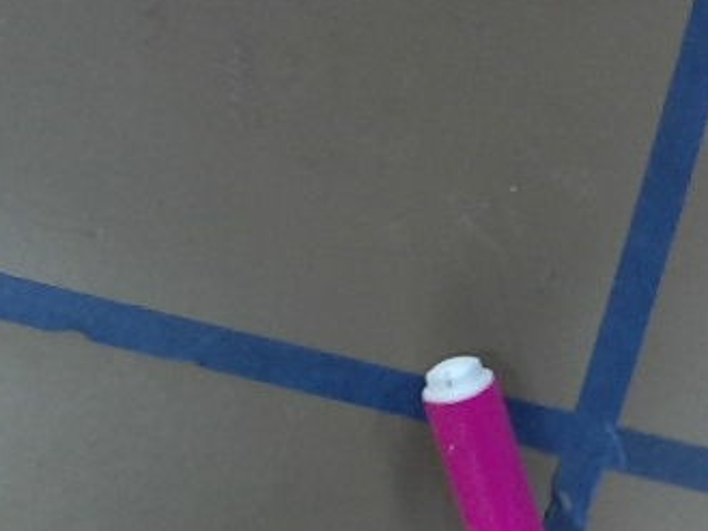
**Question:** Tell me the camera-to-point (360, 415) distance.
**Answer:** About 0.219m.

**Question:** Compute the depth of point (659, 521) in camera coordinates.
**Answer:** About 0.224m.

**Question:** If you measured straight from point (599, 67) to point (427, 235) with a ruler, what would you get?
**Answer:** About 0.050m.

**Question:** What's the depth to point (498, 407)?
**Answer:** About 0.208m.

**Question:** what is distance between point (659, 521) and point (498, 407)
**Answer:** About 0.049m.

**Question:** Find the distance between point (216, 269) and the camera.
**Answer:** About 0.214m.

